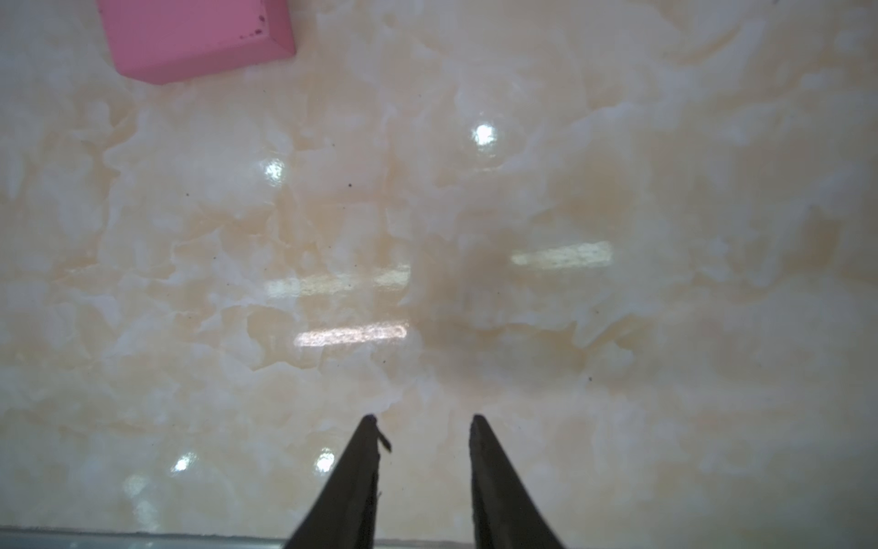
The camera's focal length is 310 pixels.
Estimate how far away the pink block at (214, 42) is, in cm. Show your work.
True size: about 6.5 cm
Edges: (108, 42), (293, 42)
Size in pixels = 293 - 108 = 185 px
Depth = focal length * true size / size in pixels = 310 * 6.5 / 185 = 10.9 cm
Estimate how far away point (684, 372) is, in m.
0.12
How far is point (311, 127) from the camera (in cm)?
11.9
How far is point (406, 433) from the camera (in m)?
0.14
